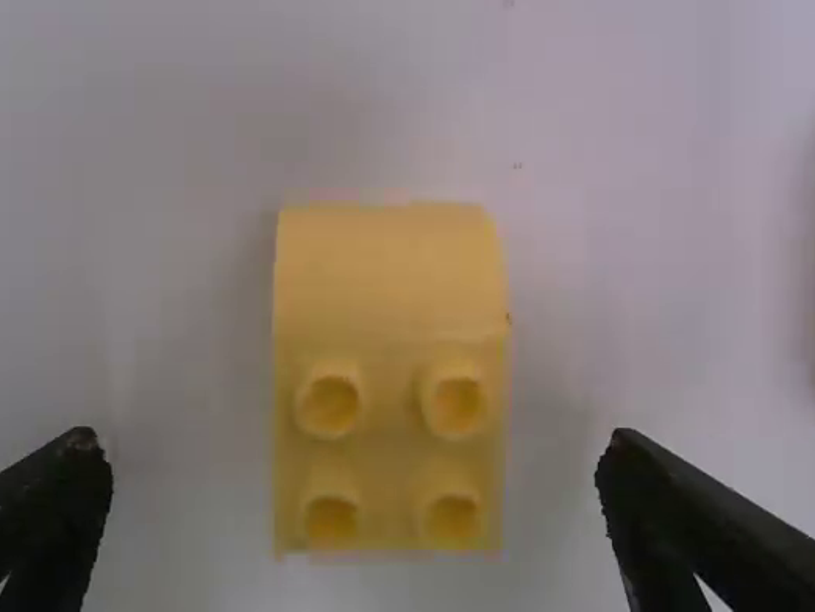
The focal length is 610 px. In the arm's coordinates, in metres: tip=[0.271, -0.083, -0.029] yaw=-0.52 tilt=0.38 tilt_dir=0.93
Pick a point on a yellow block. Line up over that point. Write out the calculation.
Yellow block: pixel (389, 378)
Spot straight below the gripper: (350, 464)
Offset right in the image ≈ 0.003 m
Offset up in the image ≈ 0.020 m
Image right, in the arm's axes = (cos(yaw), sin(yaw)) = (cos(-0.52), sin(-0.52)) = (0.868, -0.497)
Image up, in the arm's axes = (-sin(yaw), cos(yaw)) = (0.497, 0.868)
Move = offset right · image right + offset up · image up = 0.003 · (0.868, -0.497) + 0.020 · (0.497, 0.868) = (0.013, 0.016) m
Goal = tip + move = (0.271, -0.083) + (0.013, 0.016) = (0.284, -0.067) m
Distance to move = √(0.013² + 0.016²) = 0.021 m
Lined up before the move (within 0.02 m)? 0.021 ≥ 0.02, so no
